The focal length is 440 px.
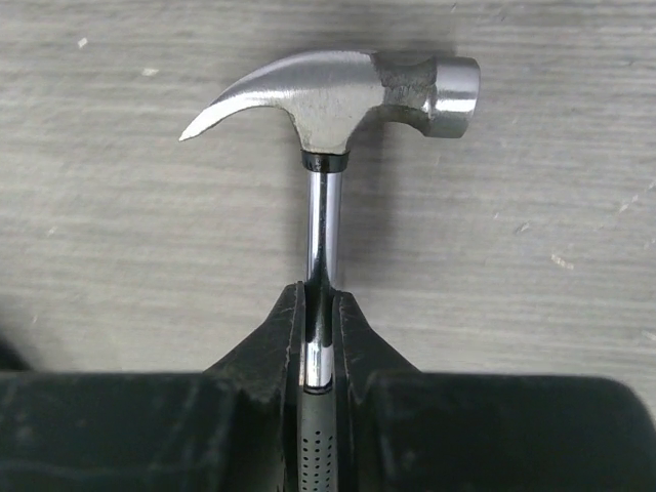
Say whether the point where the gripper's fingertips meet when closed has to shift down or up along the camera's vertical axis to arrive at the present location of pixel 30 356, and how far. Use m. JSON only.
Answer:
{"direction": "down", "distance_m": 0.033}

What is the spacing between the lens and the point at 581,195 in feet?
0.44

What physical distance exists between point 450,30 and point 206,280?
0.386 ft

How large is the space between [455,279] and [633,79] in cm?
7.7

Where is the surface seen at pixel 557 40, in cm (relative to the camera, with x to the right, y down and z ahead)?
(6.1, -5.5, 11.8)

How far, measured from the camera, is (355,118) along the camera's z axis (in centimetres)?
11.0

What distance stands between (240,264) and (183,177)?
3.7 cm

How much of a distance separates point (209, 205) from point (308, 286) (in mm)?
49

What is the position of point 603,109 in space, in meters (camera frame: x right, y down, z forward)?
(0.078, -0.039, 0.124)

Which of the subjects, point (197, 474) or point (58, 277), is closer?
point (197, 474)

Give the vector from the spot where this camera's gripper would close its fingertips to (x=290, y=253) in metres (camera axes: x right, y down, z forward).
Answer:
(-0.011, -0.015, 0.009)

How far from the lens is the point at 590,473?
30 millimetres

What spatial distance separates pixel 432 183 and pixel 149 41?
0.10 meters

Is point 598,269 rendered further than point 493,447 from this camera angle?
Yes

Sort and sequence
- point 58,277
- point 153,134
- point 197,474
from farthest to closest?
point 58,277
point 153,134
point 197,474

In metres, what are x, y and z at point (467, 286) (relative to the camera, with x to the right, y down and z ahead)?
(0.049, 0.014, 0.155)

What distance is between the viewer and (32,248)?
173mm

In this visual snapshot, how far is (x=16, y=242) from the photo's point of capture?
17.3 cm

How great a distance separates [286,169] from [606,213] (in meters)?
0.10

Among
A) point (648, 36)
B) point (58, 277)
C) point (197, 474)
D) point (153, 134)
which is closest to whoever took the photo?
point (197, 474)

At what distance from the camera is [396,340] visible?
170 mm

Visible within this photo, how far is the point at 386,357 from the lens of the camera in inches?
3.43

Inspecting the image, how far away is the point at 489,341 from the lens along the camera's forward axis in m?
0.16

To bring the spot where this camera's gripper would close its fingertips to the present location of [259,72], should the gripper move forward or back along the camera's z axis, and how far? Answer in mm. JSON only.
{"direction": "back", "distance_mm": 39}

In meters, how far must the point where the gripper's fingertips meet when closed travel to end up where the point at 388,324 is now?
0.03

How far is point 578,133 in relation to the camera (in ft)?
0.42
